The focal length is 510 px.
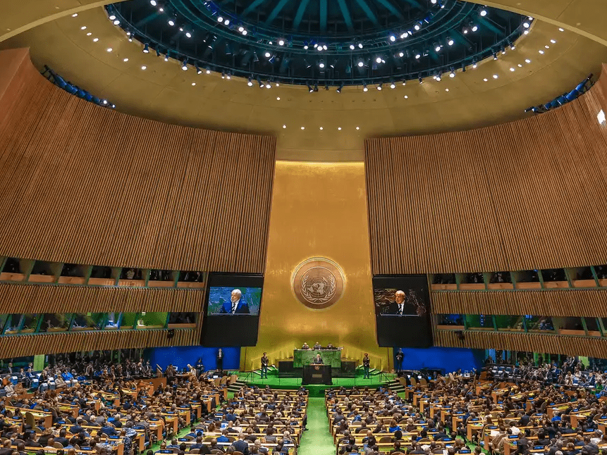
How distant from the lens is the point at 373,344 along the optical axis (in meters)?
23.8

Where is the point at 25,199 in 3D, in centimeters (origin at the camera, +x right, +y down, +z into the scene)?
(-807, -81, 1472)

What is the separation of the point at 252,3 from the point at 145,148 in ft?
20.3

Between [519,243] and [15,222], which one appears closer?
[15,222]

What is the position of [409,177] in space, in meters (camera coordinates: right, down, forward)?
(4.25, -1.98, 20.23)

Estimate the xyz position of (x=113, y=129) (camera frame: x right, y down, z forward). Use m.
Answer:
(-6.39, -3.29, 17.07)

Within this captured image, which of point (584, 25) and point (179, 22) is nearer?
point (584, 25)

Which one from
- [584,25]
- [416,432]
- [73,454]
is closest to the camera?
[584,25]

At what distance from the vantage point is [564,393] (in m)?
16.4

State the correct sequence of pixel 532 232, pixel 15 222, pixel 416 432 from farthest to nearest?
1. pixel 532 232
2. pixel 15 222
3. pixel 416 432

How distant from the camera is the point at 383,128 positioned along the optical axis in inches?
823

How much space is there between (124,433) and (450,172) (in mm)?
14468

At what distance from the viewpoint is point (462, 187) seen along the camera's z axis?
1935 cm

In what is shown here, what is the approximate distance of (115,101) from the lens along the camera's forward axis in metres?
18.0

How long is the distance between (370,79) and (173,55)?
6.90 m

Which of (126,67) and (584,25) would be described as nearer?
(584,25)

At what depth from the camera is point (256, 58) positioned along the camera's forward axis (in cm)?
1829

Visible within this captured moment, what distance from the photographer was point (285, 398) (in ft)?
53.0

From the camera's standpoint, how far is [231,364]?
23.2m

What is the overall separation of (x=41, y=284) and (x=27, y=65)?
21.4 ft

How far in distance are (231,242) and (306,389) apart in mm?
6229

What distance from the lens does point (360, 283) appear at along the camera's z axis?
2415cm

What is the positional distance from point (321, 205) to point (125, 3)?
12.6 meters
